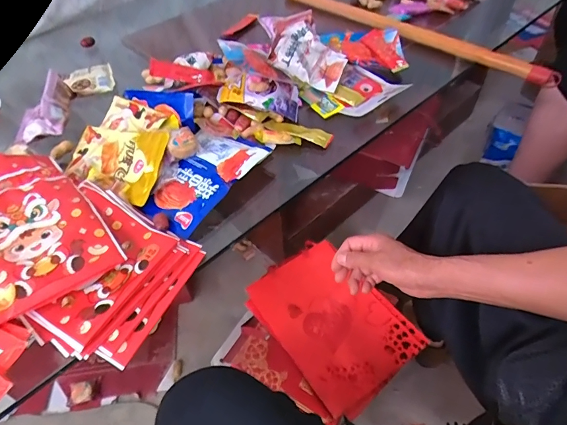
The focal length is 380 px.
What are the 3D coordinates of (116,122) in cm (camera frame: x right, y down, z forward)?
(-24.9, -13.4, 57.4)

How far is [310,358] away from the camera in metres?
0.613

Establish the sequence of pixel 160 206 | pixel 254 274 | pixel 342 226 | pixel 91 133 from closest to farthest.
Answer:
pixel 160 206 → pixel 91 133 → pixel 254 274 → pixel 342 226

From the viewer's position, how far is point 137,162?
0.520 metres

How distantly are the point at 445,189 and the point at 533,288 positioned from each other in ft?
0.580

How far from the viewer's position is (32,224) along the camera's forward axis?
43.5cm

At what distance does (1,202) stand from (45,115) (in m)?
0.200

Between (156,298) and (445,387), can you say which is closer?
(156,298)

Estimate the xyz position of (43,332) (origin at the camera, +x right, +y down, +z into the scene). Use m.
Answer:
(-0.243, 0.121, 0.390)

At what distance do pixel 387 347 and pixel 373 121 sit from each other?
375mm

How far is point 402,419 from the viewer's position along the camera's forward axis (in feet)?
2.494

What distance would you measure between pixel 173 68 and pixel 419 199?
77.3 cm

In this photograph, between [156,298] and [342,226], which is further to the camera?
[342,226]

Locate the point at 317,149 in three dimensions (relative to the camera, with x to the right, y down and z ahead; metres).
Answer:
(0.051, -0.094, 0.575)

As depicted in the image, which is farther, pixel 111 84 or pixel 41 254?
pixel 111 84

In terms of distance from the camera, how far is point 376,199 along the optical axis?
3.655 feet

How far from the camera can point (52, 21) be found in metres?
0.850

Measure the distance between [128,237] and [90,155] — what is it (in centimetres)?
16.3

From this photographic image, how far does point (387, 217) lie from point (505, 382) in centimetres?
75.5

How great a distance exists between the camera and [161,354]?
871 mm

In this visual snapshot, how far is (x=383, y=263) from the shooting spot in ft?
1.509

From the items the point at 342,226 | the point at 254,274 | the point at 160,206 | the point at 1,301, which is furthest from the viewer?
the point at 342,226

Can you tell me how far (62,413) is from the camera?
777 millimetres
